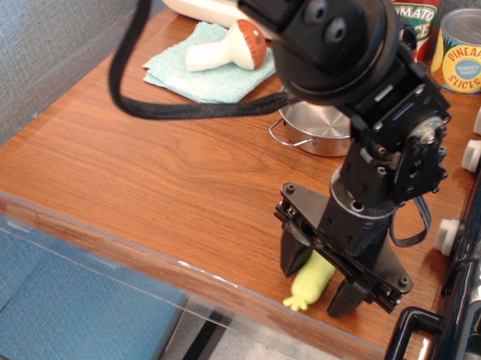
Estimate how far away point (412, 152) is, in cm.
26.1
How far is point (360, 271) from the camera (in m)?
0.35
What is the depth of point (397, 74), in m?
0.23
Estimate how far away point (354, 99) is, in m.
0.20
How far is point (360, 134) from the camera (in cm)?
29.6
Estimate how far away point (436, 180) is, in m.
0.30
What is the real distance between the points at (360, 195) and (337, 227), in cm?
3.7
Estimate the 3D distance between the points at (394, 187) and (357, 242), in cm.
5.6
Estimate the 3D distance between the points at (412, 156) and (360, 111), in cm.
4.6
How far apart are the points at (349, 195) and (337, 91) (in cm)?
11.6
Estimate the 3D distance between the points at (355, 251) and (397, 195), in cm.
6.0
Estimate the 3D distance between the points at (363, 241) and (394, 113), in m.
0.12
